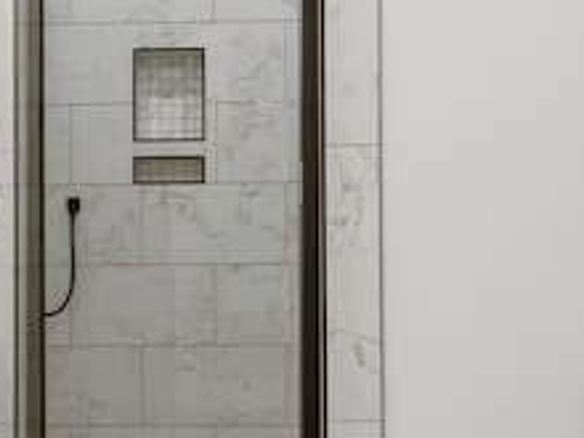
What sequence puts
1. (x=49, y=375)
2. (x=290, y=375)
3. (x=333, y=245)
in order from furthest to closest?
1. (x=290, y=375)
2. (x=49, y=375)
3. (x=333, y=245)

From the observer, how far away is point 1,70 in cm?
183

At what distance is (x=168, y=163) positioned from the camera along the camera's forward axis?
3.12 m

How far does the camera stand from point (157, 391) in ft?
10.2

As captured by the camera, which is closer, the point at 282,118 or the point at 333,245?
the point at 333,245

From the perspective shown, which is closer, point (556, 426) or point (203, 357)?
point (556, 426)

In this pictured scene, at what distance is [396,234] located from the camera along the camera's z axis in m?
2.14

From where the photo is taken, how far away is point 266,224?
124 inches

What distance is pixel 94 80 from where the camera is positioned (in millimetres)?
3074

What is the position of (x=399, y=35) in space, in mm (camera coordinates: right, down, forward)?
(222, -395, 2127)

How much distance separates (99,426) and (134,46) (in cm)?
125

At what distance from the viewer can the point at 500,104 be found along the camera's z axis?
7.05 ft

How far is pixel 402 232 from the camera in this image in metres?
2.14

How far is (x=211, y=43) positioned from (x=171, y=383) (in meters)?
1.12

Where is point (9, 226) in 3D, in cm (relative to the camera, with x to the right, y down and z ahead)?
(-57, 2, 188)

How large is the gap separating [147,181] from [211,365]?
0.63 m

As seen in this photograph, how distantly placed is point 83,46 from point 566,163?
1.61 meters

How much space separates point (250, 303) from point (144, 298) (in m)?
0.35

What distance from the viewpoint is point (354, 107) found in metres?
2.12

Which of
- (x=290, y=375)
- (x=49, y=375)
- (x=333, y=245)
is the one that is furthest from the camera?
(x=290, y=375)

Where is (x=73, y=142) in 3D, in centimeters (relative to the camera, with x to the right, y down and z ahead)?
(-72, -25, 306)

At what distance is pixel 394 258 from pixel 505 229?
0.79 ft

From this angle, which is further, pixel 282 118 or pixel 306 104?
pixel 282 118
